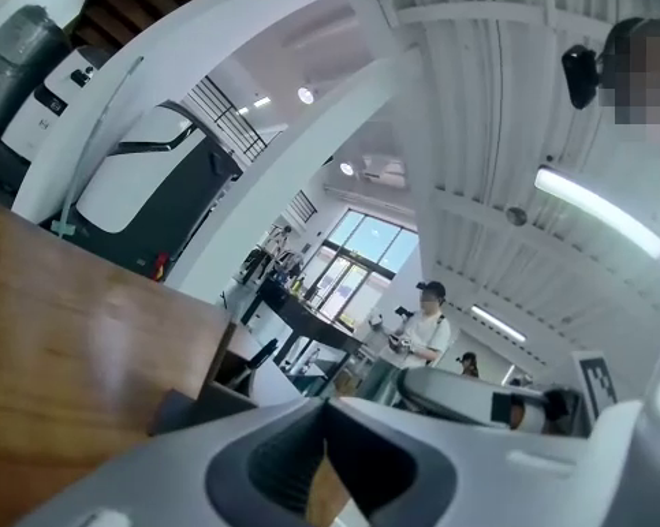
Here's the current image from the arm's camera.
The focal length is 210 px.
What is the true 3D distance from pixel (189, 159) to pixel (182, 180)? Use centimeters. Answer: 12 cm
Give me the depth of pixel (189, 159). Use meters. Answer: 0.93 m
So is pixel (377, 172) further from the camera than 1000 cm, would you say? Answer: Nope
